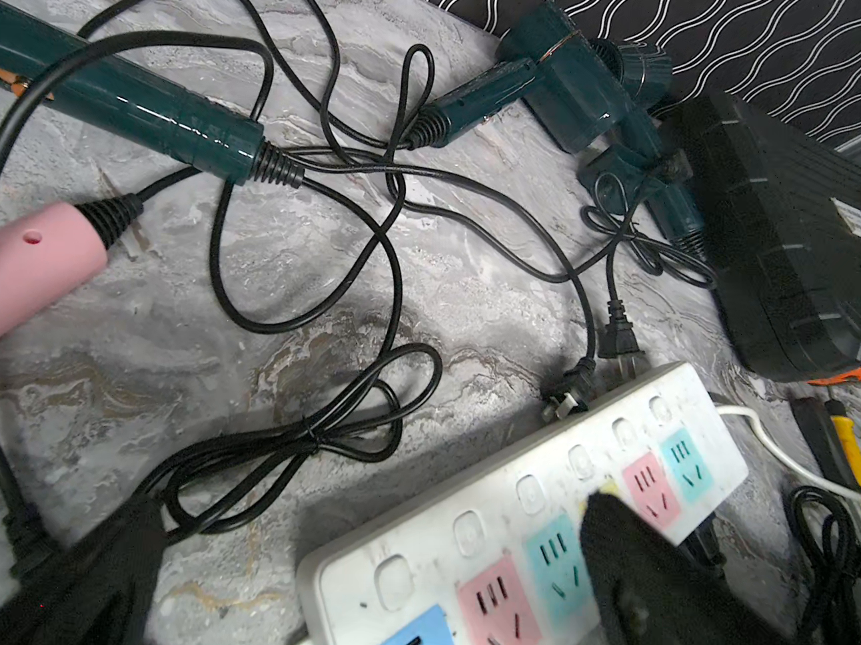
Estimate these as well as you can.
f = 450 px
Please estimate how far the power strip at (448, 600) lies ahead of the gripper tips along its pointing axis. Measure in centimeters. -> about 4.5 centimeters
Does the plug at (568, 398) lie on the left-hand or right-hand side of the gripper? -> right
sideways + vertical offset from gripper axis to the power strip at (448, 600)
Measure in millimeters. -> right: 31 millimeters and down: 110 millimeters
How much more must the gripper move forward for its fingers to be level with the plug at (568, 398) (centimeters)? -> about 14.5 centimeters
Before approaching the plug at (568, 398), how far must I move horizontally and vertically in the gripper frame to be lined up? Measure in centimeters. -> right: 11.7 centimeters and down: 9.8 centimeters
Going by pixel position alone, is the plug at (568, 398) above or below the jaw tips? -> above
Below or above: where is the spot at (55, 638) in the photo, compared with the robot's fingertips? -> below
